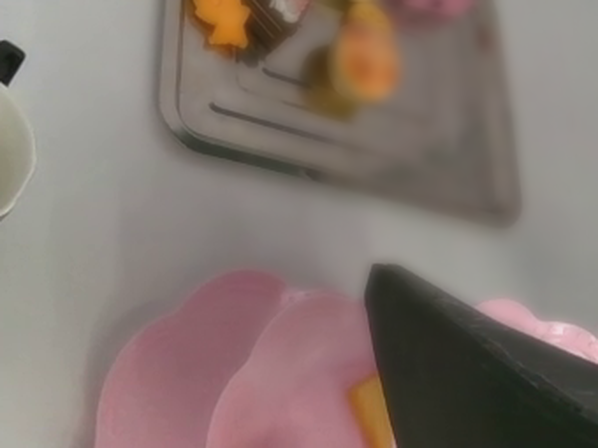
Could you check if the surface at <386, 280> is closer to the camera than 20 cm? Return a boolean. True
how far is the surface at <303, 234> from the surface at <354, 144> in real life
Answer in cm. 10.0 cm
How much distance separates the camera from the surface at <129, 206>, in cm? 49.1 cm
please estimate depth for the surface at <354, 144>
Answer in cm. 62.5 cm
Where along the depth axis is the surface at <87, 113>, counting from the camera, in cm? 49.2 cm
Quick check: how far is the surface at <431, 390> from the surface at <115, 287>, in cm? 37.5 cm
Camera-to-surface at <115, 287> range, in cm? 47.0 cm
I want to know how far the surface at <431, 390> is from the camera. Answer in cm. 12.1 cm
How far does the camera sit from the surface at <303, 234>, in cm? 56.9 cm
